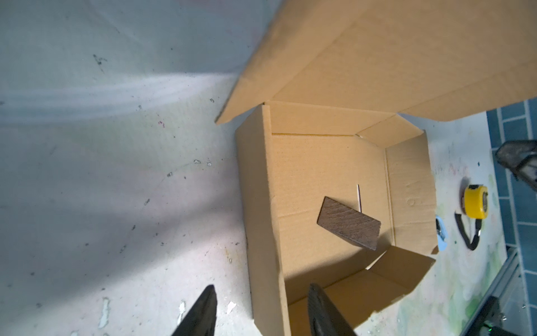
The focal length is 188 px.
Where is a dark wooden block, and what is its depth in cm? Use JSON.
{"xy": [349, 225], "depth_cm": 20.1}
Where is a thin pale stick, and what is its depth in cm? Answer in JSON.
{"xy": [359, 201], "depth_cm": 22.6}
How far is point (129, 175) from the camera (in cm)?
12.6
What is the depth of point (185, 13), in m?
0.147
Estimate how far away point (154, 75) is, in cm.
13.5
